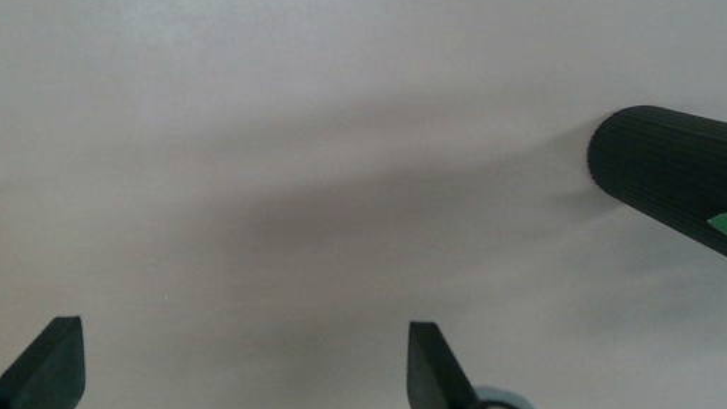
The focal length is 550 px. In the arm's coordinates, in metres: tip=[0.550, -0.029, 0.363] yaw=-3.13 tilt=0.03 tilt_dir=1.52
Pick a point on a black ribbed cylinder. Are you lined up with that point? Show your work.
Black ribbed cylinder: pixel (667, 163)
Spot straight below the gripper: (272, 137)
Offset right in the image ≈ 0.308 m
Offset up in the image ≈ -0.008 m
Image right, in the arm's axes = (cos(yaw), sin(yaw)) = (cos(-3.13), sin(-3.13)) = (-1.000, -0.012)
Image up, in the arm's axes = (-sin(yaw), cos(yaw)) = (0.012, -1.000)
Move = offset right × image right + offset up × image up = 0.308 × (-1.000, -0.012) + (-0.008) × (0.012, -1.000) = (-0.308, 0.004) m
Target = tip + move = (0.550, -0.029) + (-0.308, 0.004) = (0.242, -0.025) m
Length of the move = √((-0.308)² + 0.004²) = 0.308 m
Lined up (within 0.02 m)? 0.308 ≥ 0.02, so no
